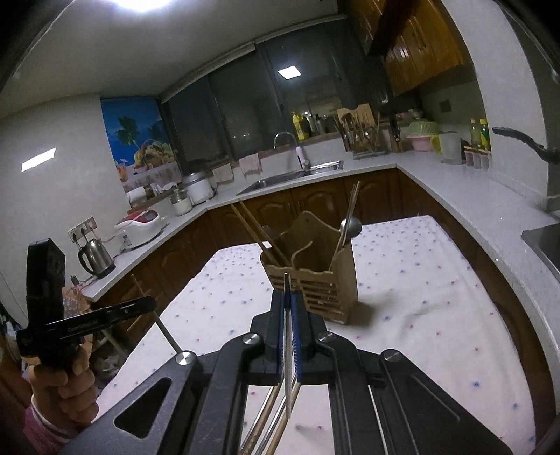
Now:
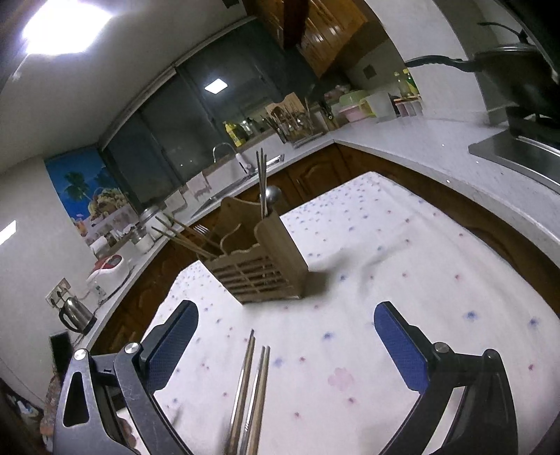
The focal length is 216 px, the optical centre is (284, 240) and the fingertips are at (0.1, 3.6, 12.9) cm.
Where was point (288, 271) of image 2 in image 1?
[344, 299]
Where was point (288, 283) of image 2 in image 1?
[340, 310]
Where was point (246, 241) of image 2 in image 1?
[312, 259]
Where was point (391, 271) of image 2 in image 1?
[428, 326]
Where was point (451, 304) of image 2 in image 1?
[465, 371]
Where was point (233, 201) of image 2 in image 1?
[312, 217]
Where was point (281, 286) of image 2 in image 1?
[333, 310]
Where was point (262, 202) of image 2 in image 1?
[343, 231]
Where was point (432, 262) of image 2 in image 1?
[463, 330]
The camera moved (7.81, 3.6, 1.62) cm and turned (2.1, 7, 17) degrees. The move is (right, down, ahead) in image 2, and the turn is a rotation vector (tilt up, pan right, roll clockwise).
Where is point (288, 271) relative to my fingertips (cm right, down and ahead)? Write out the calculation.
Same point in image 1: (344, 299)
Lens distortion: too large to triangulate
Depth by eye: about 32.3 cm
Right of the camera = (x - centre x) * depth / focal length = (288 - 284) * 32.3 / 216 = 0.6 cm
Down from the camera = (y - centre y) * depth / focal length = (271 - 240) * 32.3 / 216 = 4.6 cm
From the fingertips = (right, down, depth) - fingertips = (0.6, 4.6, 32.3) - (0.1, 3.6, 12.9) = (0.5, 1.0, 19.4) cm
If I closed now, would that point be between the fingertips? no
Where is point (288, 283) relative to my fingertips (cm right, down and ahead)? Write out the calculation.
Same point in image 1: (340, 310)
Lens distortion: too large to triangulate
Depth by eye: about 32.3 cm
Right of the camera: about 0.6 cm
Down from the camera: about 6.6 cm
From the fingertips = (right, down, depth) - fingertips = (0.6, 6.6, 32.3) - (0.1, 3.6, 12.9) = (0.5, 3.0, 19.4) cm
If I closed now, would that point be between the fingertips? no
